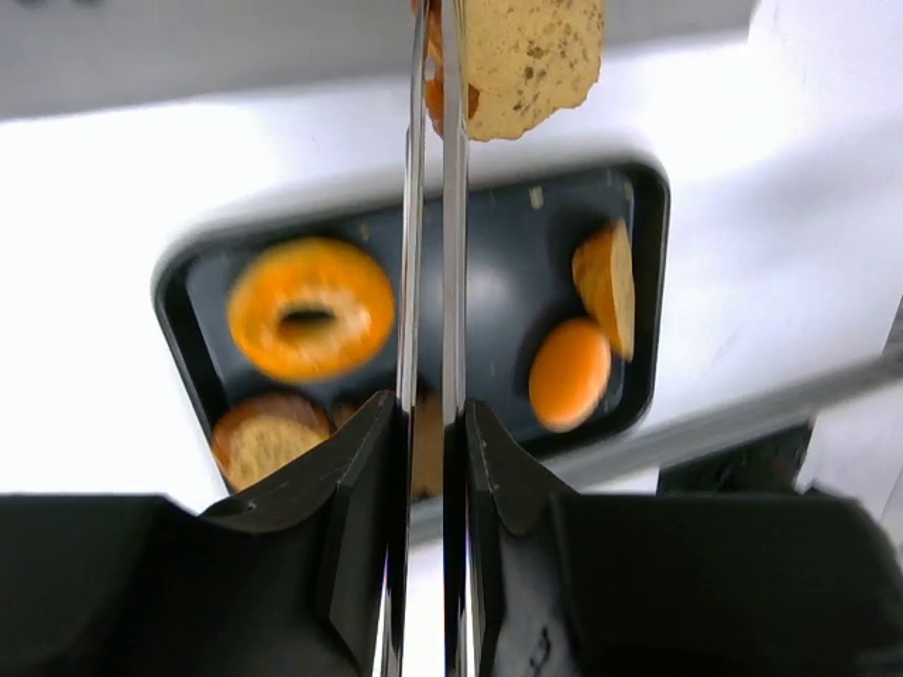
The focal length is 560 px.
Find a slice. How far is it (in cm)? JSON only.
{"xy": [603, 261], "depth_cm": 37.4}
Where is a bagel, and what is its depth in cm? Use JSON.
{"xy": [312, 306], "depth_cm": 33.1}
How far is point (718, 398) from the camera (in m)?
0.54
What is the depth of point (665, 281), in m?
0.45
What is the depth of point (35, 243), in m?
0.29
